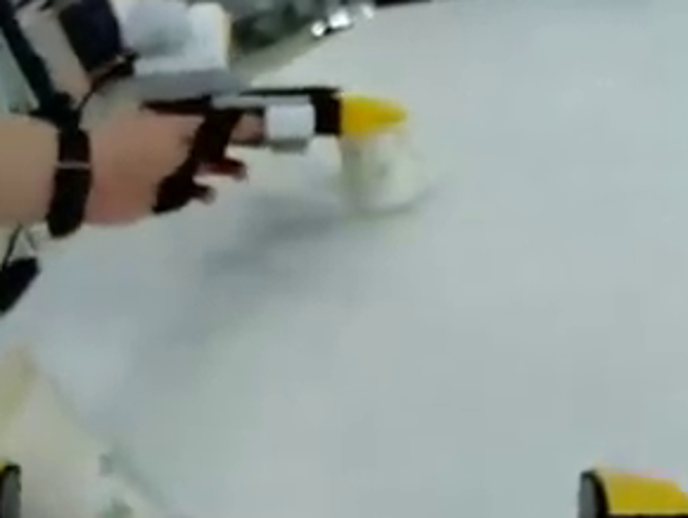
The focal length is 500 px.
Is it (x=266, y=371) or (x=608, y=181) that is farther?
(x=608, y=181)

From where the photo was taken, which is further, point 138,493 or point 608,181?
point 608,181

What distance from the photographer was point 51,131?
0.28m

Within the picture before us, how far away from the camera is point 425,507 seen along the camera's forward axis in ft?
0.65

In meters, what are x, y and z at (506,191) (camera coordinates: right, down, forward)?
(0.123, -0.050, 0.365)

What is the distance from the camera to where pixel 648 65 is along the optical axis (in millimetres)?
469

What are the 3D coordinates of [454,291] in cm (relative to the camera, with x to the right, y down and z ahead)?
(6.7, 1.9, 30.0)

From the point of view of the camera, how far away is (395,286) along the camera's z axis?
0.32 meters

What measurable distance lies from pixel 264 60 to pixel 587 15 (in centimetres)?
458.5

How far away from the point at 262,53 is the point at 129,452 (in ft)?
17.49

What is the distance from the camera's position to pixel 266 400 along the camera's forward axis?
27.6cm

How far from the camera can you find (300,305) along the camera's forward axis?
0.34 m

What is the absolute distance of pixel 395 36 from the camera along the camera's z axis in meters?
0.86

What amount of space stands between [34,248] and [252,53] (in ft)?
16.75

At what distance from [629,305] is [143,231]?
1.547ft

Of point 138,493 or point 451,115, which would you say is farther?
point 451,115

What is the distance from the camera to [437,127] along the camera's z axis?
0.49m
